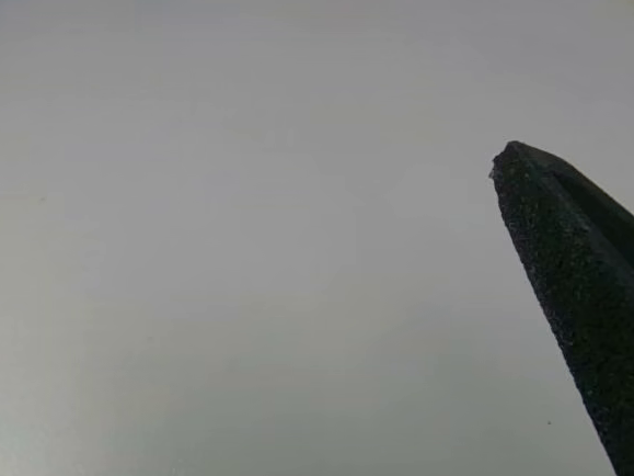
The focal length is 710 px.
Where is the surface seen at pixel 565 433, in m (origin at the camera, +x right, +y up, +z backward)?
(0.077, -0.061, -0.252)

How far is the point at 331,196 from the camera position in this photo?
1.057 ft

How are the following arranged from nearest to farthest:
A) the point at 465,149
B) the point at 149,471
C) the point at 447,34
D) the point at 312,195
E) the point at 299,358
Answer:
the point at 149,471
the point at 299,358
the point at 312,195
the point at 465,149
the point at 447,34

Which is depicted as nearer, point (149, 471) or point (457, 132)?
point (149, 471)

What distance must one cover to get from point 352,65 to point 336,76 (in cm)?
1.4

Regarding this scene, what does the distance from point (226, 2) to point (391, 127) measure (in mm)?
160

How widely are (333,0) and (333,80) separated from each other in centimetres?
9.7

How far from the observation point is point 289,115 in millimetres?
364

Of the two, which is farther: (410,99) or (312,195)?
(410,99)

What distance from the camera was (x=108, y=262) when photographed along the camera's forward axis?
0.920 ft

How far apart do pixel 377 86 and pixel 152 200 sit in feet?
0.477

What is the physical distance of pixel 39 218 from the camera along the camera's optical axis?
29.4cm

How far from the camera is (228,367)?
0.253 metres

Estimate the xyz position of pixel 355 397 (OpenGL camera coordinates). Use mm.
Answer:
(11, -53, -251)

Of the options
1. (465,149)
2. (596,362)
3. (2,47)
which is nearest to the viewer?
(596,362)

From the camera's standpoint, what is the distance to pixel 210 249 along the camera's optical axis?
29.1 cm

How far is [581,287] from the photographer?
0.107 meters

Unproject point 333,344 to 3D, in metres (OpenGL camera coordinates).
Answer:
(0.004, -0.038, -0.265)

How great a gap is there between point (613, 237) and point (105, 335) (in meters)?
0.193

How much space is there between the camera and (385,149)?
0.349 metres

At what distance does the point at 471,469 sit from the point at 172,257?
0.131 meters

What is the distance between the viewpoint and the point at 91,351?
0.819ft

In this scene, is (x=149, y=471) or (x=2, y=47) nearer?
(x=149, y=471)
